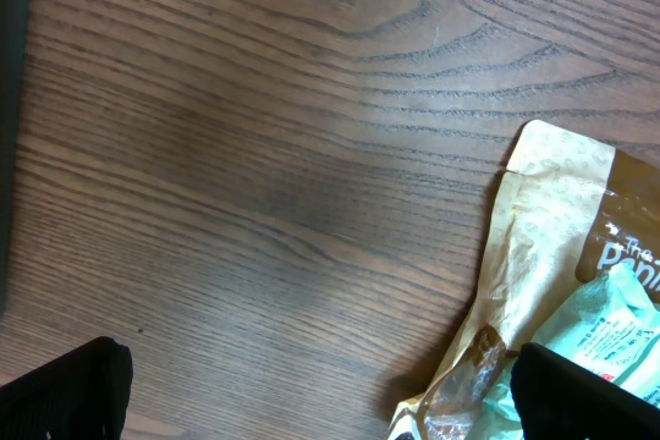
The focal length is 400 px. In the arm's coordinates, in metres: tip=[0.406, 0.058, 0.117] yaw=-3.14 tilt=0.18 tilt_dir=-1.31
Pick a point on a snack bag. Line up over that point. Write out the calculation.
Snack bag: pixel (595, 212)
Spot straight below the gripper: (324, 220)
Error right in the picture ≈ 0.130 m
Error up in the picture ≈ 0.013 m
Picture right, in the arm's axes = (cos(yaw), sin(yaw)) = (cos(-3.14), sin(-3.14)) = (-1.000, -0.002)
Picture up, in the arm's axes = (-sin(yaw), cos(yaw)) = (0.002, -1.000)
Move = error right × picture right + error up × picture up = 0.130 × (-1.000, -0.002) + 0.013 × (0.002, -1.000) = (-0.130, -0.013) m
New position = tip + move = (0.406, 0.058) + (-0.130, -0.013) = (0.276, 0.045) m
Distance to move = √((-0.130)² + (-0.013)²) = 0.131 m
Already lined up (within 0.02 m)? 0.131 ≥ 0.02, so no
